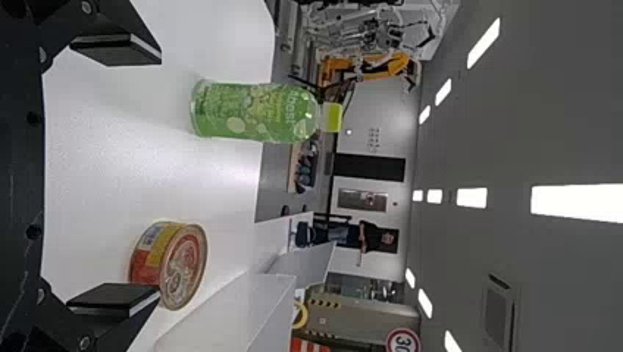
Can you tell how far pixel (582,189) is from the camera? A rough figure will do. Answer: It's 245 centimeters away.
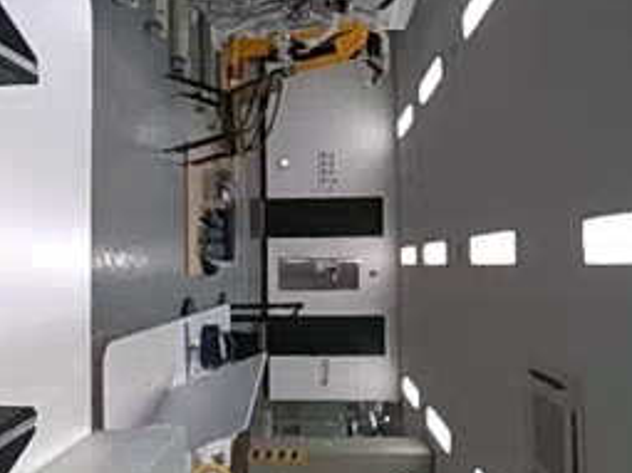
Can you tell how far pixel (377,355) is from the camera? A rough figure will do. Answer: It's 1050 centimeters away.
